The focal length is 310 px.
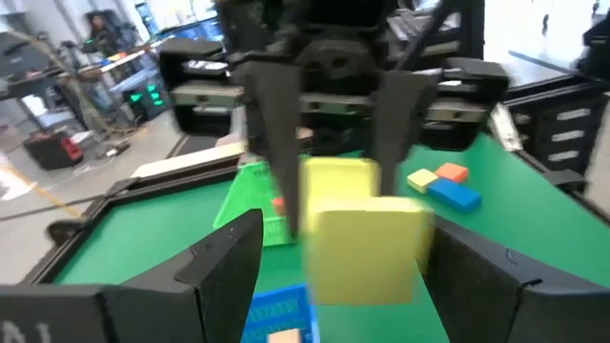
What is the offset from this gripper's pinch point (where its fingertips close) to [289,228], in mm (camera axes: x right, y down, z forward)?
(-18, 4, 25)

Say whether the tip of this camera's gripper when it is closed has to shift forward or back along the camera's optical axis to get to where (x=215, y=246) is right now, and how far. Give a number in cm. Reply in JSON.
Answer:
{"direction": "back", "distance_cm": 3.3}

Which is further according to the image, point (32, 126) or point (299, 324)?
point (32, 126)

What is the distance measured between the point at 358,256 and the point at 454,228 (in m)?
0.029

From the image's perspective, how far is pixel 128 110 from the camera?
3.949m

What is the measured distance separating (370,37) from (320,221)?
0.123 meters

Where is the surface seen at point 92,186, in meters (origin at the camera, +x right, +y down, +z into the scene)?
(-1.975, 0.106, 2.814)

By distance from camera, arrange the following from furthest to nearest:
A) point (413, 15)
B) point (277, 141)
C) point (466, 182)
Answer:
point (413, 15) → point (466, 182) → point (277, 141)

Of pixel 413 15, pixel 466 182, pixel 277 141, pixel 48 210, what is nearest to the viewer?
pixel 277 141

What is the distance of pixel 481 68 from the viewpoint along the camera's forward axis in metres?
0.160

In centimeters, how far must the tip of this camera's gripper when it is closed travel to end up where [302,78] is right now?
9.3

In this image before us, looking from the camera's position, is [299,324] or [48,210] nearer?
[299,324]

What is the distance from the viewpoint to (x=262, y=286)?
362 mm

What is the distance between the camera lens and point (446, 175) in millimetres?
422

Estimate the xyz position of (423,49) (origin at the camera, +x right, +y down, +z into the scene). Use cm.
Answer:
(18.4, -20.0, 48.8)

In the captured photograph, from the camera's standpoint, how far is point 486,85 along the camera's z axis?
15.9cm

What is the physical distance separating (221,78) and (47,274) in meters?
0.501

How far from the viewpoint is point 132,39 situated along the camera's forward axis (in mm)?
4265

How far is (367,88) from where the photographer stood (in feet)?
0.564

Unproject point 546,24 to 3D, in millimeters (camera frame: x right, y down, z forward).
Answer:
(2529, -1594, 3236)

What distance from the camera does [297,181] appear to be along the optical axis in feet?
0.462

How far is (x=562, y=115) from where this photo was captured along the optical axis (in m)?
0.541

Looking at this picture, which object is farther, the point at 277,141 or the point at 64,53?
the point at 64,53

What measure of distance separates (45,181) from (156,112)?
5.006 feet

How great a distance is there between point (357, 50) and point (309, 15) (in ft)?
0.103

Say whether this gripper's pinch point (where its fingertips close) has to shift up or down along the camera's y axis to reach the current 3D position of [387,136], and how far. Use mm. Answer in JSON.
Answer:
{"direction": "up", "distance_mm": 38}

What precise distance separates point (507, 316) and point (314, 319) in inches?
8.28
